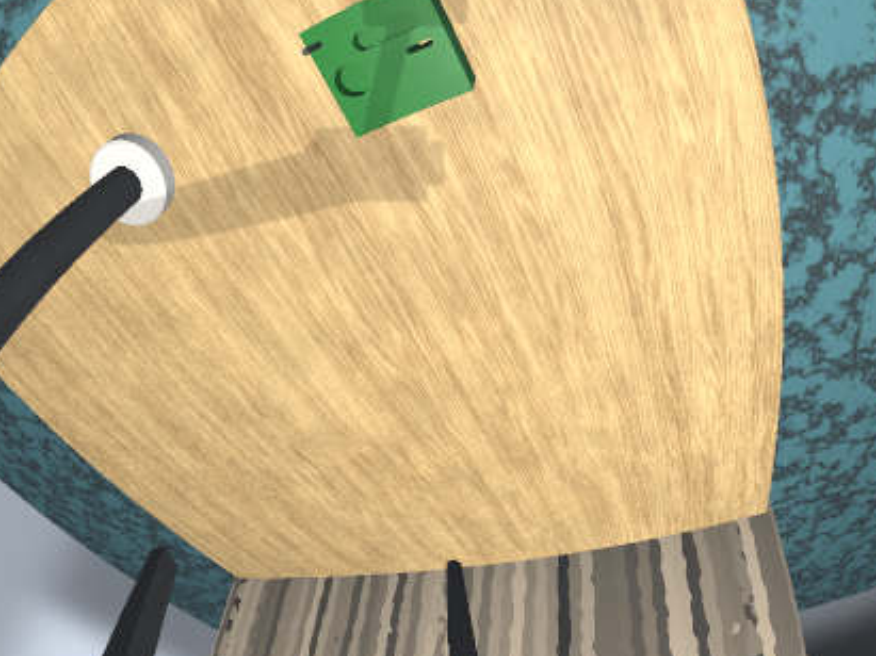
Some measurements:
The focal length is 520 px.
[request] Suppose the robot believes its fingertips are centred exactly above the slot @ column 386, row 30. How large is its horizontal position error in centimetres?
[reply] 7.5
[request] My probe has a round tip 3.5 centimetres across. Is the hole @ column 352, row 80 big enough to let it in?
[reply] no
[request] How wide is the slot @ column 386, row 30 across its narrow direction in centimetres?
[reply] 1.3
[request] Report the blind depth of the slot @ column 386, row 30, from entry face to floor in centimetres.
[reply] 1.4
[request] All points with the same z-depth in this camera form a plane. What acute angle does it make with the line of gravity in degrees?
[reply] 50
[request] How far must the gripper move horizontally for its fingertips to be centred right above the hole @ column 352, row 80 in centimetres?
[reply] 6.6
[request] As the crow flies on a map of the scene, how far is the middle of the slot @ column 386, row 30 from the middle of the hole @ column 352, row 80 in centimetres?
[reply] 4.2
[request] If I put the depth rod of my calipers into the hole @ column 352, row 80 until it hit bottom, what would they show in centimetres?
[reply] 1.5
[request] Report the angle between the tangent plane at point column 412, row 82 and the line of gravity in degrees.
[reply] 90
